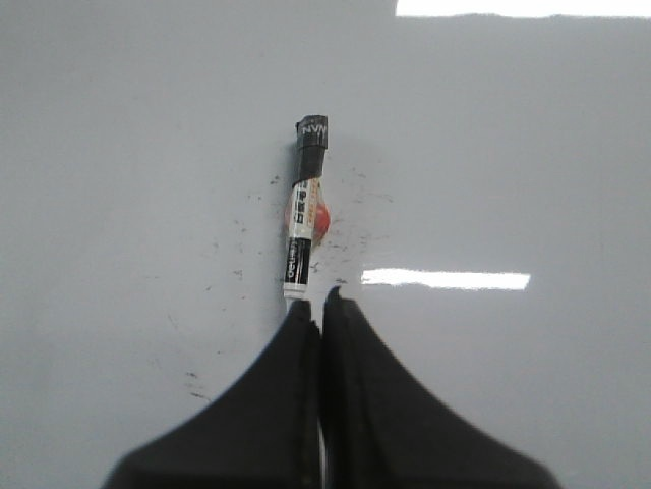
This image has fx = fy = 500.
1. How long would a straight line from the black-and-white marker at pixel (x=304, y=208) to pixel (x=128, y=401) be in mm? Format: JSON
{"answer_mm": 166}
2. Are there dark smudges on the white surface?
Yes, there are.
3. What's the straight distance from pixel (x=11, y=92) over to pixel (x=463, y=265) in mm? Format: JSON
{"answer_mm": 333}
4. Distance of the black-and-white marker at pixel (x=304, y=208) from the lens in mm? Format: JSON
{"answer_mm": 311}
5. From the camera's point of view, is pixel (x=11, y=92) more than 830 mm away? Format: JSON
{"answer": false}
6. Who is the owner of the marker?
The photo does not show who owns the marker, so this cannot be determined.
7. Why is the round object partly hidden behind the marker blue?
The round object behind the marker is not blue but red.
